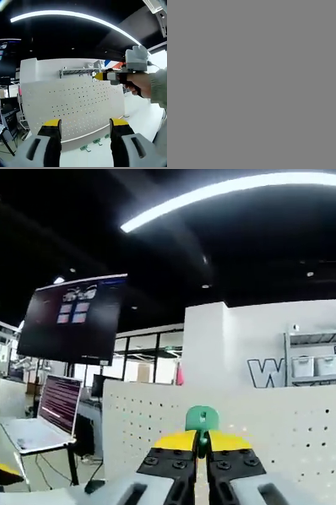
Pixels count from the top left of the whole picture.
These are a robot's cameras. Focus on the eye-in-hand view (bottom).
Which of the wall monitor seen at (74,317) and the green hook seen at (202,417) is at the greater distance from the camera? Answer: wall monitor
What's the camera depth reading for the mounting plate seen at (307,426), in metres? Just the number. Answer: 0.17
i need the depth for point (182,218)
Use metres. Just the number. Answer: 1.84
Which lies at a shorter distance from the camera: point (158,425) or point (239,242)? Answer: point (158,425)
